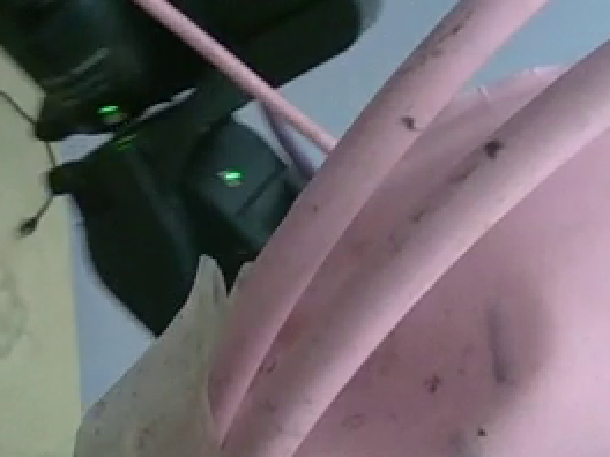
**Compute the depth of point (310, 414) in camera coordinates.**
8.6cm

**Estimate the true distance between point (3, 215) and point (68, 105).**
41.2cm

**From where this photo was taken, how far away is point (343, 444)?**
8.9cm

